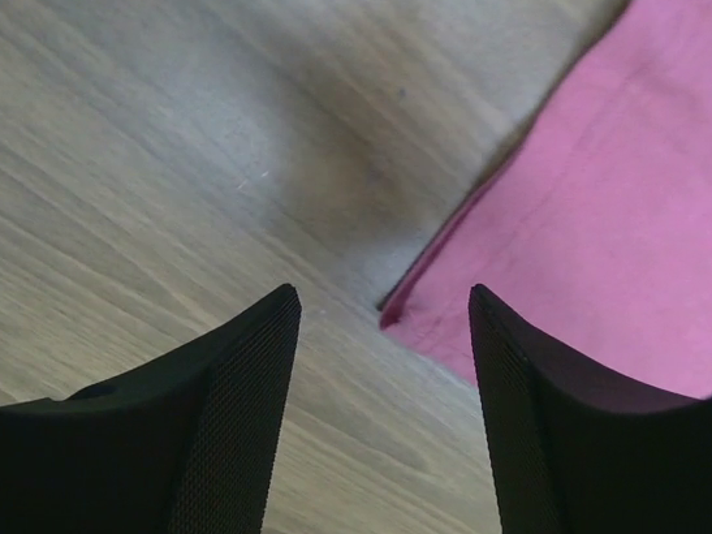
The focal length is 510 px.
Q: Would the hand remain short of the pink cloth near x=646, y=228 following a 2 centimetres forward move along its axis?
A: yes
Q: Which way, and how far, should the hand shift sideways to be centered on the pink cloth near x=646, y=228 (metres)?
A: right 0.092 metres
